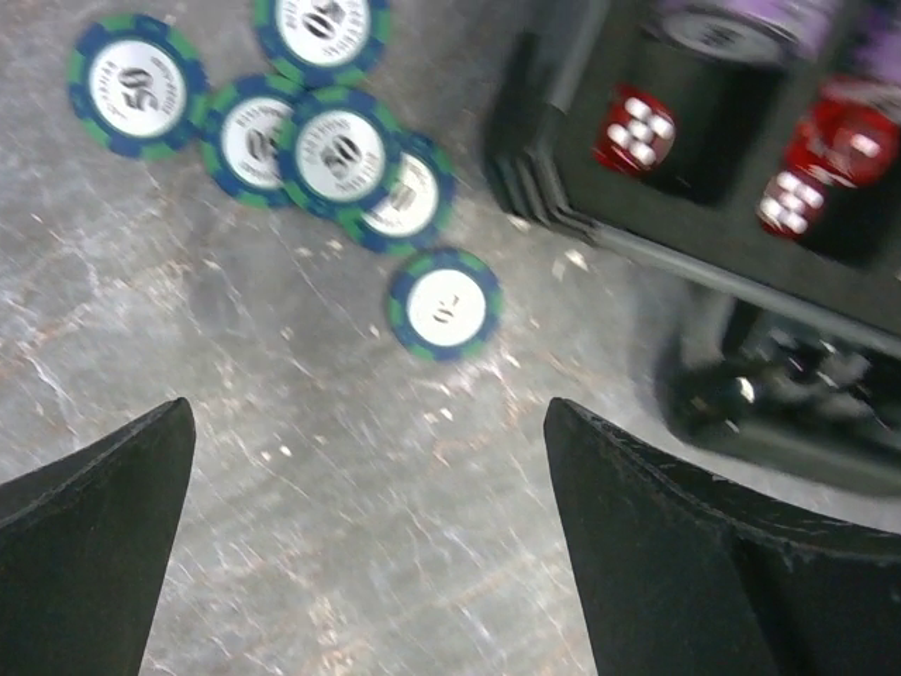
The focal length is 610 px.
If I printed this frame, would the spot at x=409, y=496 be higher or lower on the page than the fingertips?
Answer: lower
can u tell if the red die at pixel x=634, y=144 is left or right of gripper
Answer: right
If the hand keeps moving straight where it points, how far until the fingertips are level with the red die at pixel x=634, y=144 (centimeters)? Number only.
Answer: 6.0
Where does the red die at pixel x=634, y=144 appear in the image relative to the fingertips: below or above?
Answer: above
